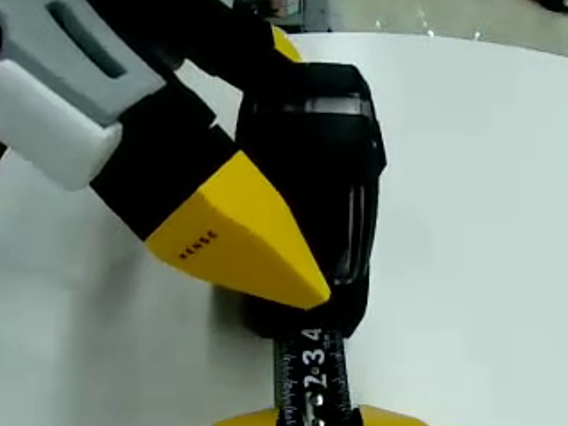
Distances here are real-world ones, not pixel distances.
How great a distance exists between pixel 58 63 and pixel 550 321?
196 mm

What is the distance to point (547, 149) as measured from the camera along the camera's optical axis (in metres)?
0.216

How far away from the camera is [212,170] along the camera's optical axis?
0.255 feet

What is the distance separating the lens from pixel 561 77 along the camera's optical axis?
29.3 centimetres

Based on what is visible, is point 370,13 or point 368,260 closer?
point 368,260

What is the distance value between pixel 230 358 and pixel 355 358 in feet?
0.162

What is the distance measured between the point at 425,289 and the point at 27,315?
0.196 m

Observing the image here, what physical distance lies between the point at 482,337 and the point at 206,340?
115mm

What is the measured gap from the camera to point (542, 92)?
26.9cm

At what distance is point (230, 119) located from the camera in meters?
0.251

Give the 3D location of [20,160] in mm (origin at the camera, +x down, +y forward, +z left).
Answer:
(-44, 248, 211)

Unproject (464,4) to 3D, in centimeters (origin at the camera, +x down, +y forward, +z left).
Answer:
(-201.0, 290.0, -163.8)

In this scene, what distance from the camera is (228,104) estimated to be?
26.3 cm

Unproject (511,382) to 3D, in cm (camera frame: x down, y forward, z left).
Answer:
(6.8, 12.2, -9.1)

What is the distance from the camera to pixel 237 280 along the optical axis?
8.9cm

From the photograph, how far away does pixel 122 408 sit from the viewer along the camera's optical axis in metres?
0.128

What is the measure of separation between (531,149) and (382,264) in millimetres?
149

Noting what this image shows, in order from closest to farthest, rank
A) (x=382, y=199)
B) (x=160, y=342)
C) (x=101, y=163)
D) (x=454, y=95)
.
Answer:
(x=101, y=163) < (x=160, y=342) < (x=382, y=199) < (x=454, y=95)

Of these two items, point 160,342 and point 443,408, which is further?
point 160,342

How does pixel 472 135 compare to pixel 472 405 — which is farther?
pixel 472 135

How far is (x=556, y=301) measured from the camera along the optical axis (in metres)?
0.143

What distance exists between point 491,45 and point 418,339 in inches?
13.52

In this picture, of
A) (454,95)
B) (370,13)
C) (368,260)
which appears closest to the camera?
(368,260)
